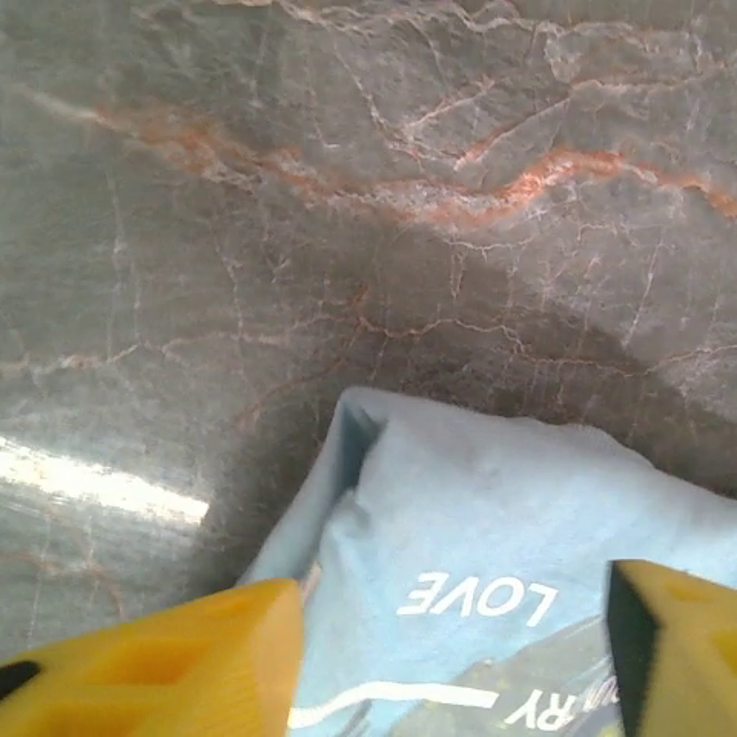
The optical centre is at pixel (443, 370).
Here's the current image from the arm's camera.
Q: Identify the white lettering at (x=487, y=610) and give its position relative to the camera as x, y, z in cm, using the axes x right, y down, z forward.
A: (1.1, 6.1, 15.3)
